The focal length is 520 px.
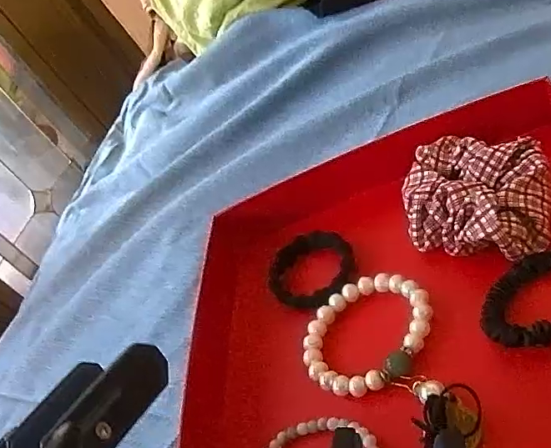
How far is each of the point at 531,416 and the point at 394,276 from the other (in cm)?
10.4

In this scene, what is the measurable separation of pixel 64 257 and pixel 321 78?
32.4 centimetres

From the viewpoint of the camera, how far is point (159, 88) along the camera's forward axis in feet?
2.201

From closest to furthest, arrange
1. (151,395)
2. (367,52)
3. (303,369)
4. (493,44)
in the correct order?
1. (151,395)
2. (303,369)
3. (493,44)
4. (367,52)

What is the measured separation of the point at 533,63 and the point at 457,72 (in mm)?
62

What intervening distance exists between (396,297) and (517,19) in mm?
311

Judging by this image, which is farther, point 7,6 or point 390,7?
point 7,6

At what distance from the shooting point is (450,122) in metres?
0.294

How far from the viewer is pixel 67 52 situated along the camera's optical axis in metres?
1.027

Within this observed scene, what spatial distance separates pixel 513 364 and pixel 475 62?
0.276m

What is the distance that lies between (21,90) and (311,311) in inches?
36.89

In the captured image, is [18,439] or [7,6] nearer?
[18,439]

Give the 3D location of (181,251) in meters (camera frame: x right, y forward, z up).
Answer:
(-0.075, 0.405, -0.020)

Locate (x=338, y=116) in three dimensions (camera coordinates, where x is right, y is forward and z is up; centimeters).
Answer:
(4.9, 41.3, 8.9)

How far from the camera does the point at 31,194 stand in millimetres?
980

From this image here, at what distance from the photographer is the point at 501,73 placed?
14.03 inches

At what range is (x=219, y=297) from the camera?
31.6 cm

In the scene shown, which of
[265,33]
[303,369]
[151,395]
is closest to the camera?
[151,395]

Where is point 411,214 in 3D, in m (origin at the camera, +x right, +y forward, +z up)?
(0.070, 0.262, 0.005)

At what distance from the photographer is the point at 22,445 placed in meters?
0.169

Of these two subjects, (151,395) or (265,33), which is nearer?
(151,395)

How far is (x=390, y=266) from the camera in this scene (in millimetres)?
275

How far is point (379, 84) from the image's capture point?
42.7cm
